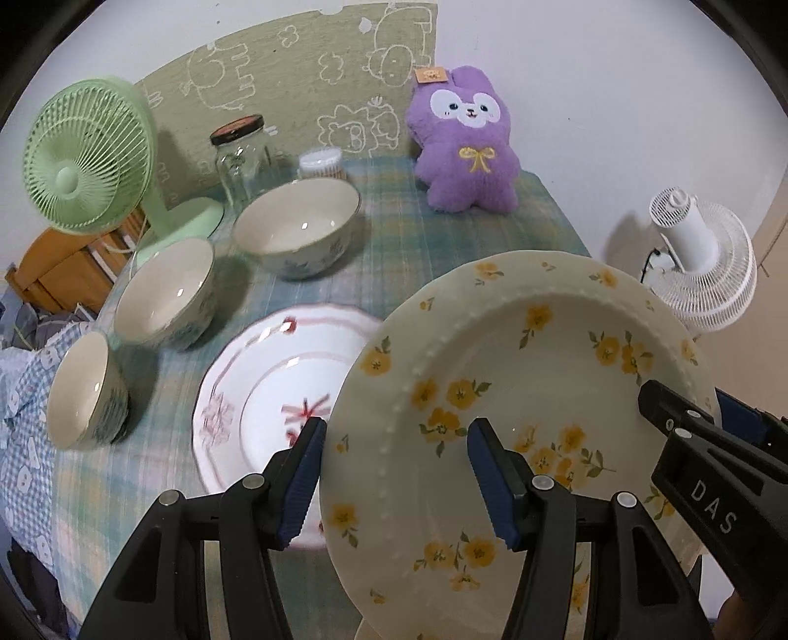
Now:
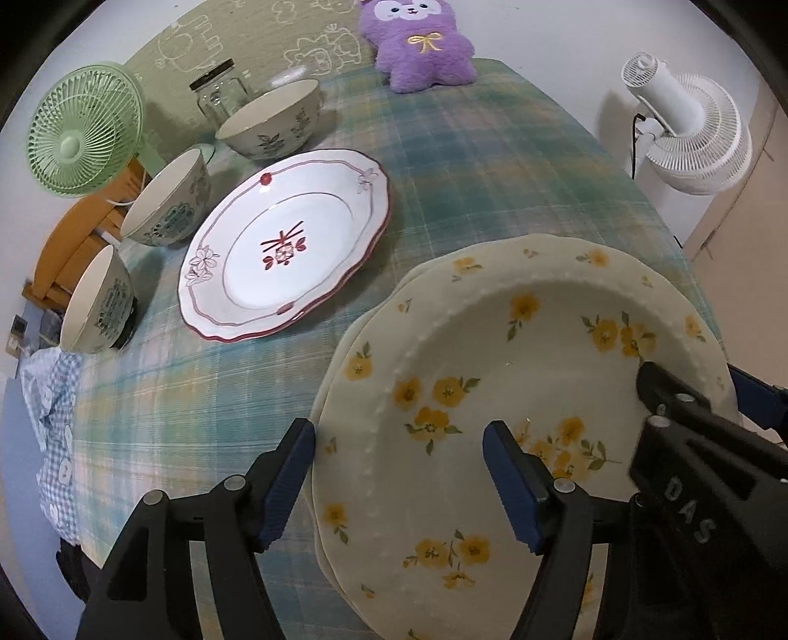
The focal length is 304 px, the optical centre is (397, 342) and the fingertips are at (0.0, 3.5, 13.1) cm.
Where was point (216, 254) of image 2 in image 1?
[231, 405]
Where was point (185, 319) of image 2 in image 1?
[203, 478]
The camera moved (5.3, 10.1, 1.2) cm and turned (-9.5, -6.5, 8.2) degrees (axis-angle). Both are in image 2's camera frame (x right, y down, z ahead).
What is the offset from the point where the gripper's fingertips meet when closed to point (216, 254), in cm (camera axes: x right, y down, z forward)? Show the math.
Match in image 1: (231, 405)
Lens distortion: too large to triangulate
Depth ≈ 20.9 cm
Right of the camera ≈ -14.8 cm
Down from the camera ≈ -7.2 cm
From the fingertips = (right, down, depth) - fingertips = (-14.8, -7.2, 20.9) - (0.0, 3.5, 13.1) = (-14.8, -10.7, 7.8) cm
Between the fingers? no
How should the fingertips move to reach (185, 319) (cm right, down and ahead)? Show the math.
Match in image 1: (203, 478)
Lens distortion: too large to triangulate
Depth ≈ 16.8 cm
Right of the camera ≈ -14.3 cm
Down from the camera ≈ -1.6 cm
From the fingertips = (right, down, depth) - fingertips = (-14.3, -1.6, 16.8) - (0.0, 3.5, 13.1) = (-14.3, -5.1, 3.7) cm
Between the fingers? no
